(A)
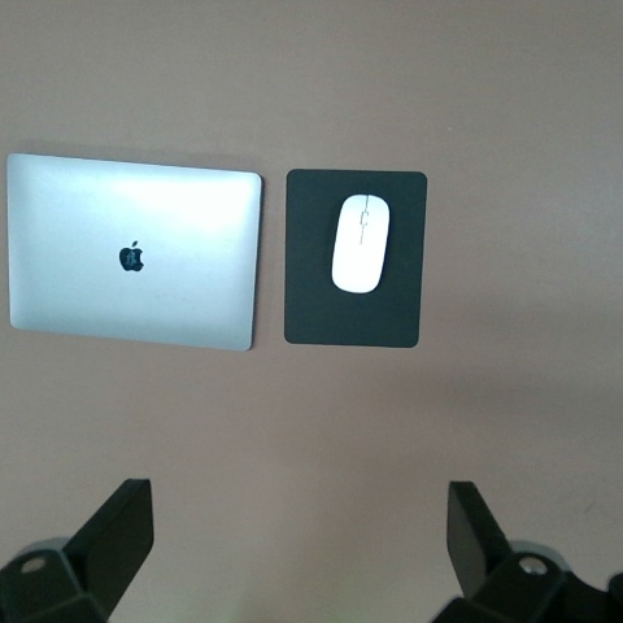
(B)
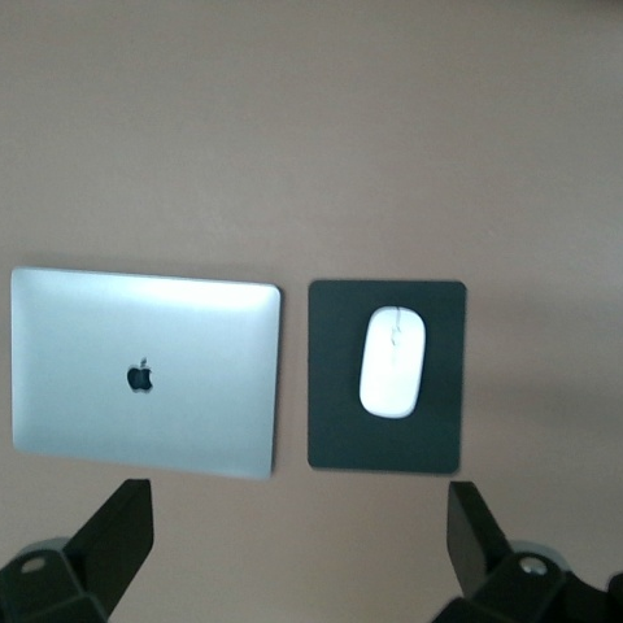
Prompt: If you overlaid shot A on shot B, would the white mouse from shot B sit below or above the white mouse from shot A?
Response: Below.

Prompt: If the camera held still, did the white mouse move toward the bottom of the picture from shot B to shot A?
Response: No.

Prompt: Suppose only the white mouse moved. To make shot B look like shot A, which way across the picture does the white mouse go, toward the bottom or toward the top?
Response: Toward the top.

